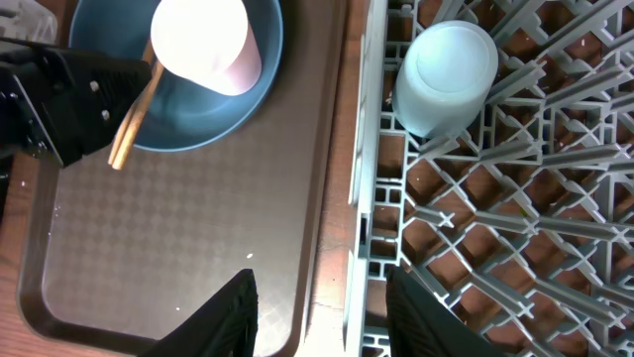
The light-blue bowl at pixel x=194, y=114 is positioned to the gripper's left.
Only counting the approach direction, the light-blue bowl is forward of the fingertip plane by 251 millimetres.
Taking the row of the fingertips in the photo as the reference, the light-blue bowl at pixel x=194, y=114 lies above it.
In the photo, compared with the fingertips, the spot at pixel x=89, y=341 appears lower.
